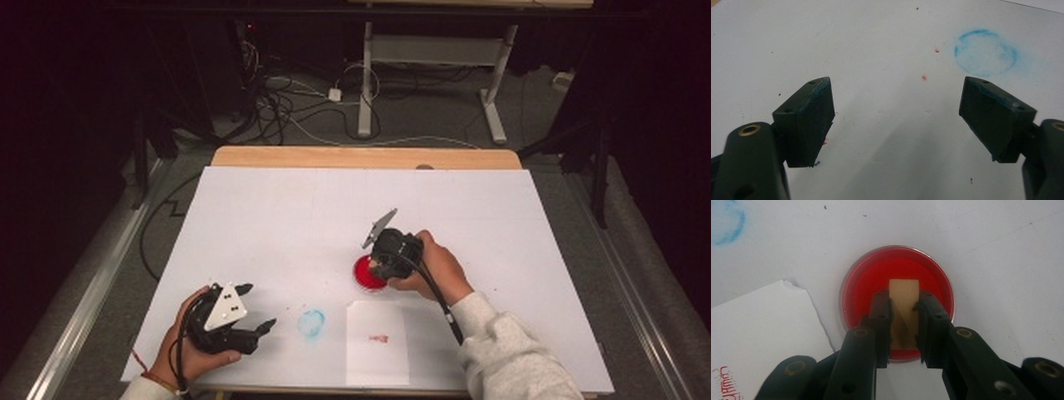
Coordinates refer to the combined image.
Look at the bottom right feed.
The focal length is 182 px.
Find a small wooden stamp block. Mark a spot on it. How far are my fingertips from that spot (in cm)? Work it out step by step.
Where the fingertips would meet: pixel (901, 310), depth: about 11.2 cm
Small wooden stamp block: pixel (903, 306), depth: about 9.3 cm
Forward = object depth - fingertip depth = 9.3 - 11.2 = -1.9 cm
Right of the fingertips: about 0.0 cm
Down from the fingertips: about -0.3 cm
Straight-line distance = sqrt(forward^2 + right^2 + down^2) = sqrt((-1.9)^2 + 0.0^2 + (-0.3)^2) = 1.9 cm
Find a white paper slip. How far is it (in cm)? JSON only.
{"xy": [761, 337], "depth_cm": 12.3}
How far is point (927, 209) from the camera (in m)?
0.15
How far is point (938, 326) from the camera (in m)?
0.07
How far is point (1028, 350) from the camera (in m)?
0.14
